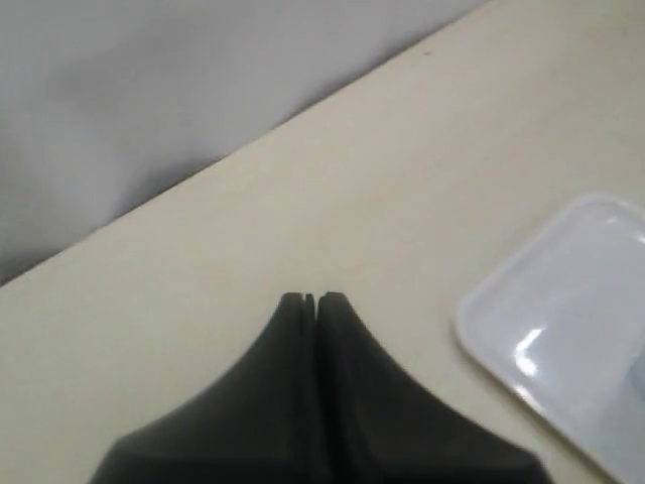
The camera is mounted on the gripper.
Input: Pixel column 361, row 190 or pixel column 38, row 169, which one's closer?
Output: pixel column 38, row 169
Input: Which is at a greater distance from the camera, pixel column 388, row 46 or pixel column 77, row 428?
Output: pixel column 388, row 46
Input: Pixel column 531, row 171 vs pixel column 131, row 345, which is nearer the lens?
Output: pixel column 131, row 345
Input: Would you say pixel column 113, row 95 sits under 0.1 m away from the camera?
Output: Nope
